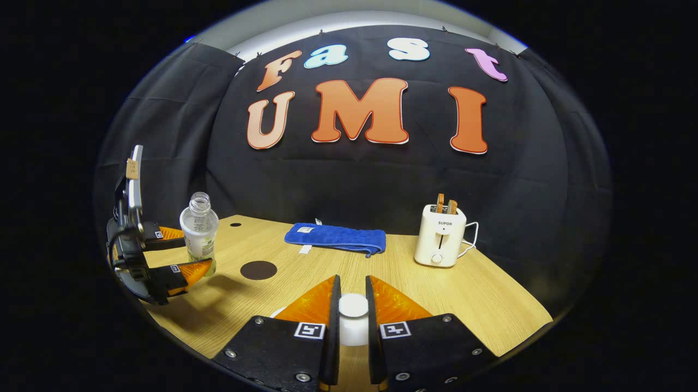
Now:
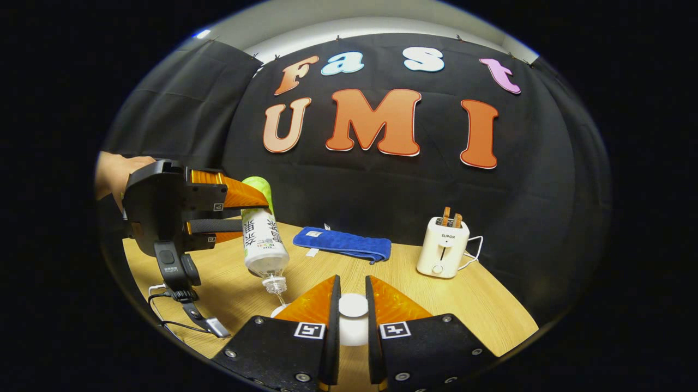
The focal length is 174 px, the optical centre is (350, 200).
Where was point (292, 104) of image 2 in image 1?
[275, 99]
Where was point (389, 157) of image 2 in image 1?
[377, 146]
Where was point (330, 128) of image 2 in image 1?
[315, 120]
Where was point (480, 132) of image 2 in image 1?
[468, 118]
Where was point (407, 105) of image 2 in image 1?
[393, 93]
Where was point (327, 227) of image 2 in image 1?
[318, 222]
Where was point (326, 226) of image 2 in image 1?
[317, 221]
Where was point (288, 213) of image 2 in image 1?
[277, 210]
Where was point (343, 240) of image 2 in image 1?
[336, 235]
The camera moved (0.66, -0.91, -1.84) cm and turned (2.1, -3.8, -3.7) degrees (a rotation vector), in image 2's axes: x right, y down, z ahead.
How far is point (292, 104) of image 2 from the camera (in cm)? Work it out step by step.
Same point in image 1: (275, 99)
Lens distortion: too large to triangulate
Depth by eye ≈ 66.5 cm
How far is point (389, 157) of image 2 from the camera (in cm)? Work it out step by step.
Same point in image 1: (377, 146)
Lens distortion: too large to triangulate
Depth by eye ≈ 54.6 cm
